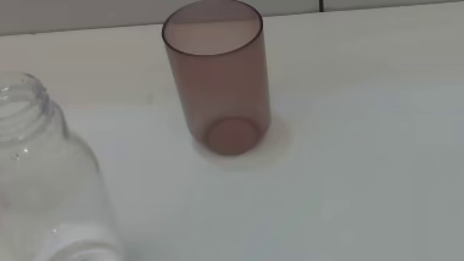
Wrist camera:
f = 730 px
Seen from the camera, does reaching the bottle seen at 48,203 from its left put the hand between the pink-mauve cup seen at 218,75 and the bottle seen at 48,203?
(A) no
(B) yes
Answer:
A
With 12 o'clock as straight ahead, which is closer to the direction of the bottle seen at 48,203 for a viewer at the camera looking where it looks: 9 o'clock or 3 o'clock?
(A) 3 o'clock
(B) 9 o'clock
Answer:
B
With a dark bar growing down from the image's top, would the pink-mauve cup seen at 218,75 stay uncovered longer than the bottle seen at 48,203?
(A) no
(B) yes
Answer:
A
